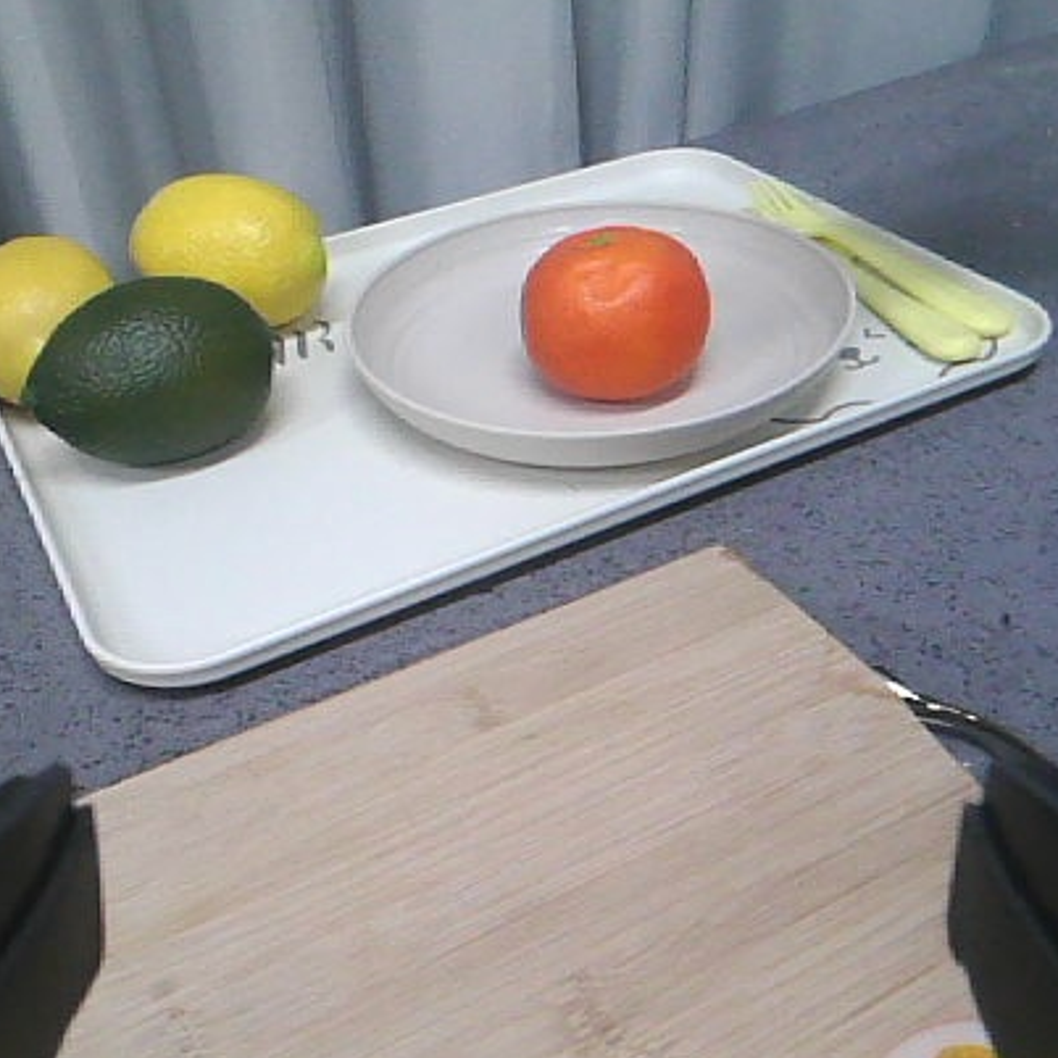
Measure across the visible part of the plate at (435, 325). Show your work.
True span ≈ 18.9 cm
Edges: (351, 335), (846, 335)
Apparent span = 846 - 351 = 495 px
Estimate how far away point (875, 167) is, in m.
0.67
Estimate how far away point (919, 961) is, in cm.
27.6
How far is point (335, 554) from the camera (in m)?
0.43
